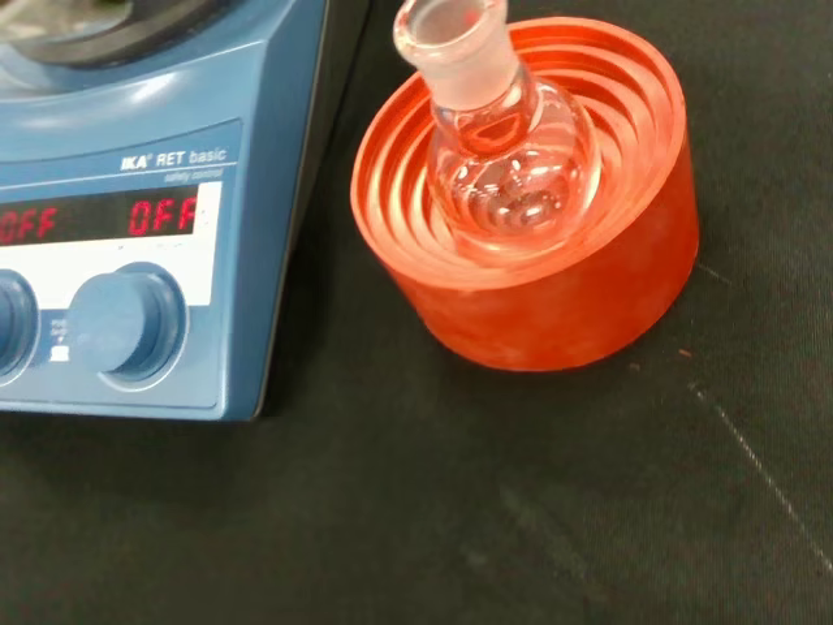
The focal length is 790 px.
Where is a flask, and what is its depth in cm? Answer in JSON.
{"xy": [513, 152], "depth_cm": 21.0}
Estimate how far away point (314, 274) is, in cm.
28.4
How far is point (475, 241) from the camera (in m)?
0.23
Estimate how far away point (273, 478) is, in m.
0.25
